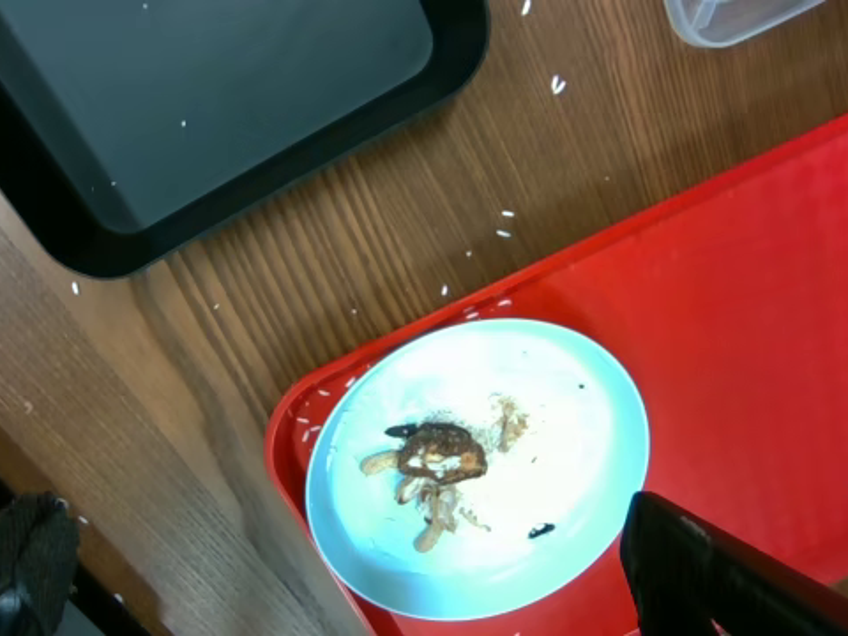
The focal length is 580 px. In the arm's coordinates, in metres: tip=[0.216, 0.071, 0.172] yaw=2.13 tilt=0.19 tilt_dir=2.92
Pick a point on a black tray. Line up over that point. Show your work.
Black tray: at (106, 223)
Going straight down, the gripper lands at: (295, 264)
Offset right in the image ≈ -0.082 m
Offset up in the image ≈ 0.021 m
Image right, in the arm's axes = (cos(yaw), sin(yaw)) = (cos(2.13), sin(2.13)) = (-0.531, 0.848)
Image up, in the arm's axes = (-sin(yaw), cos(yaw)) = (-0.848, -0.531)
Move = offset right * image right + offset up * image up = -0.082 * (-0.531, 0.848) + 0.021 * (-0.848, -0.531) = (0.026, -0.081) m
Goal = tip + move = (0.216, 0.071) + (0.026, -0.081) = (0.242, -0.010) m
Distance to move = sqrt(0.026^2 + (-0.081)^2) = 0.085 m
Already lined up (within 0.02 m)? 0.085 >= 0.02, so no
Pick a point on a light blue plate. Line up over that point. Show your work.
Light blue plate: at (483, 575)
Going straight down, the gripper lands at: (295, 264)
Offset right in the image ≈ 0.106 m
Offset up in the image ≈ -0.187 m
Image right, in the arm's axes = (cos(yaw), sin(yaw)) = (cos(2.13), sin(2.13)) = (-0.531, 0.848)
Image up, in the arm's axes = (-sin(yaw), cos(yaw)) = (-0.848, -0.531)
Move = offset right * image right + offset up * image up = 0.106 * (-0.531, 0.848) + (-0.187) * (-0.848, -0.531) = (0.102, 0.189) m
Goal = tip + move = (0.216, 0.071) + (0.102, 0.189) = (0.318, 0.260) m
Distance to move = sqrt(0.102^2 + 0.189^2) = 0.215 m
Already lined up (within 0.02 m)? 0.215 >= 0.02, so no
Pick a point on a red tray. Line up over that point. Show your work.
Red tray: at (739, 290)
Going straight down, the gripper lands at: (295, 264)
Offset right in the image ≈ 0.236 m
Offset up in the image ≈ -0.018 m
Image right, in the arm's axes = (cos(yaw), sin(yaw)) = (cos(2.13), sin(2.13)) = (-0.531, 0.848)
Image up, in the arm's axes = (-sin(yaw), cos(yaw)) = (-0.848, -0.531)
Move = offset right * image right + offset up * image up = 0.236 * (-0.531, 0.848) + (-0.018) * (-0.848, -0.531) = (-0.110, 0.210) m
Goal = tip + move = (0.216, 0.071) + (-0.110, 0.210) = (0.106, 0.281) m
Distance to move = sqrt((-0.110)^2 + 0.210^2) = 0.237 m
Already lined up (within 0.02 m)? 0.237 >= 0.02, so no
